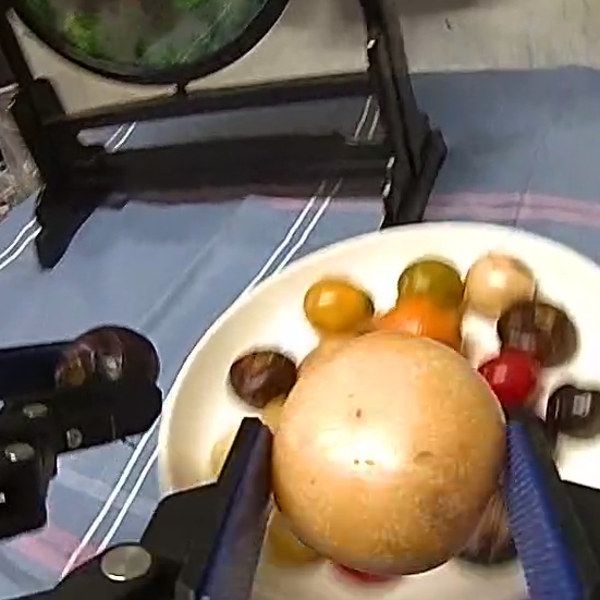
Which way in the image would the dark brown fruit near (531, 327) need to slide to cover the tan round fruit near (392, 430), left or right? left
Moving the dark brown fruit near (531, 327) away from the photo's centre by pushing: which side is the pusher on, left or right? left
